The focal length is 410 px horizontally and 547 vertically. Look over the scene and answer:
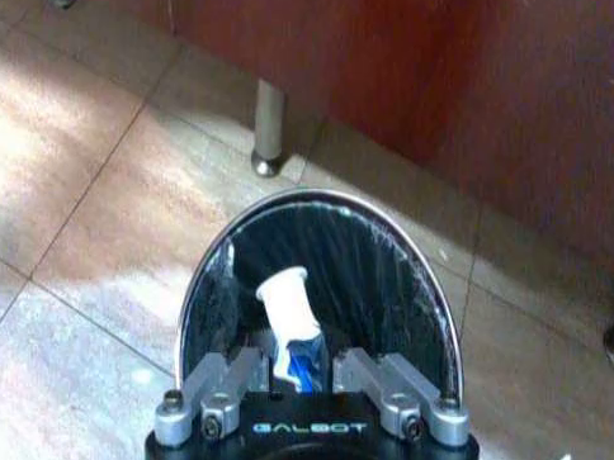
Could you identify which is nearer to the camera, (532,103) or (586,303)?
(532,103)

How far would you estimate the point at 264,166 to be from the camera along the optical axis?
677 mm

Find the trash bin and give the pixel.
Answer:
(392, 261)

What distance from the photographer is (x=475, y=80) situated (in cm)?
39.4

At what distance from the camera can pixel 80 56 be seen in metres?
0.72

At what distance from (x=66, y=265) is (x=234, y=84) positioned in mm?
364

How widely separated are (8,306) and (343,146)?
0.55 meters

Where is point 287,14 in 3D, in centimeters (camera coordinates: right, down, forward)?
(-2.2, -16.9, 42.5)

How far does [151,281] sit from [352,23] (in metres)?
0.40

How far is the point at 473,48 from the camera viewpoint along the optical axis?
14.75 inches

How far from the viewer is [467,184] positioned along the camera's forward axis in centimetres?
48.3

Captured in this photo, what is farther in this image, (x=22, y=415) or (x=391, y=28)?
(x=22, y=415)

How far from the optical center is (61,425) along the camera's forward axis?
51.4 centimetres

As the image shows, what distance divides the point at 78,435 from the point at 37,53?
52.6cm

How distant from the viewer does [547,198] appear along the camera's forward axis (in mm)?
453

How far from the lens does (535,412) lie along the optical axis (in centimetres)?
61.4

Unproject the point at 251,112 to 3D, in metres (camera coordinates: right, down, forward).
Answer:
(-0.100, -0.158, 0.726)

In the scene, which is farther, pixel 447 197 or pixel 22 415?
pixel 447 197
